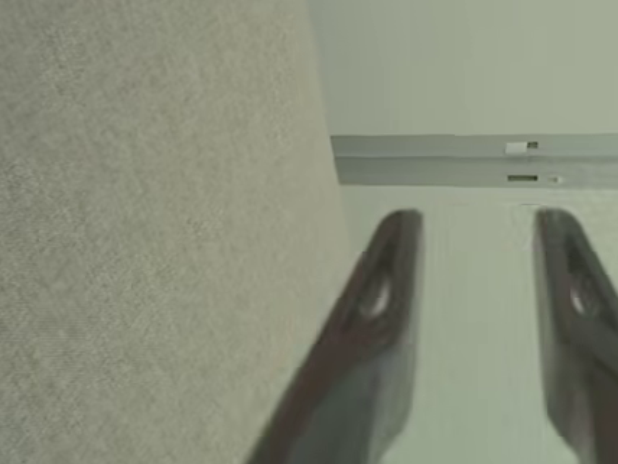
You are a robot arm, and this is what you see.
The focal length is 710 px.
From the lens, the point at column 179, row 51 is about 25.3 cm away.
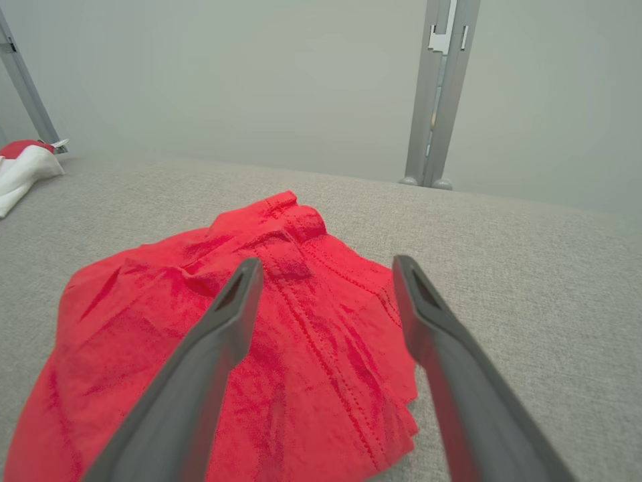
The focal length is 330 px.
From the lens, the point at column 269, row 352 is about 15.6 cm away.
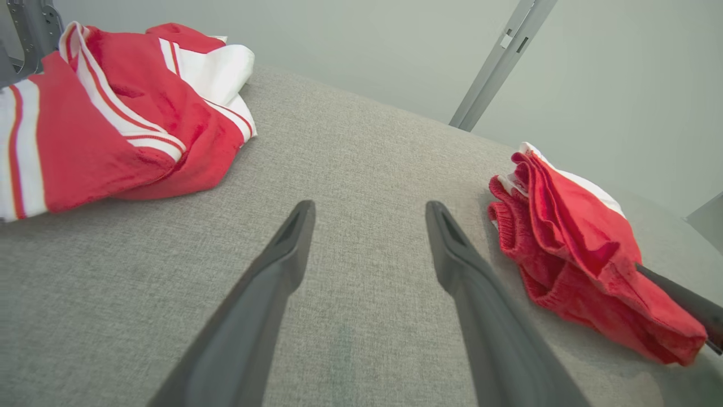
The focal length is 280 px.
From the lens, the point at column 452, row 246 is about 8.2 cm away.
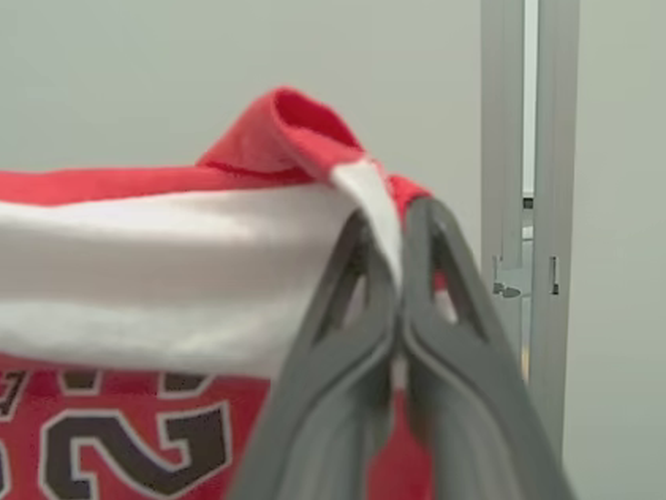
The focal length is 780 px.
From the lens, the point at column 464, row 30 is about 48.9 cm away.
